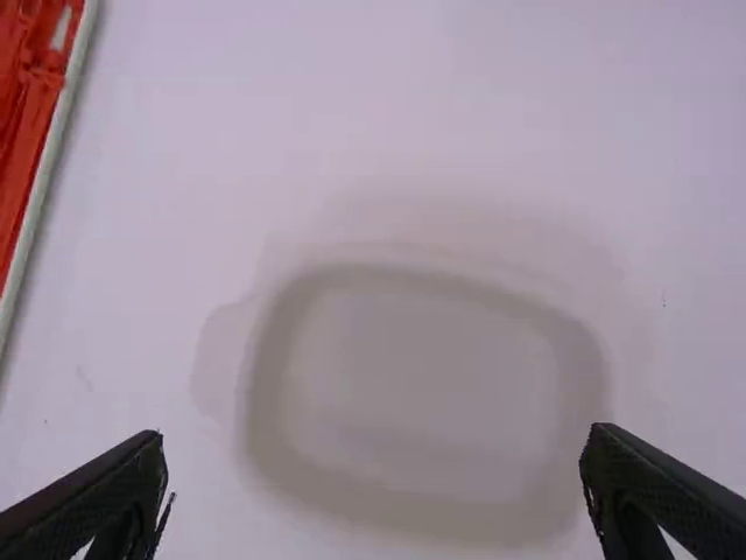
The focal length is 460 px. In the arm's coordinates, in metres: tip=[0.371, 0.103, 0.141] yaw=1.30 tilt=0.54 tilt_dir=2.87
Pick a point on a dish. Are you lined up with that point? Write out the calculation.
Dish: pixel (408, 384)
Where the gripper would land: (378, 371)
Error right in the image ≈ 0.018 m
Error up in the image ≈ -0.008 m
Image right, in the arm's axes = (cos(yaw), sin(yaw)) = (cos(1.30), sin(1.30)) = (0.267, 0.964)
Image up, in the arm's axes = (-sin(yaw), cos(yaw)) = (-0.964, 0.267)
Move = error right * image right + error up * image up = 0.018 * (0.267, 0.964) + (-0.008) * (-0.964, 0.267) = (0.013, 0.015) m
New position = tip + move = (0.371, 0.103) + (0.013, 0.015) = (0.384, 0.118) m
Distance to move = sqrt(0.013^2 + 0.015^2) = 0.01985 m
Lined up (within 0.02 m)? 0.01985 < 0.02, so yes
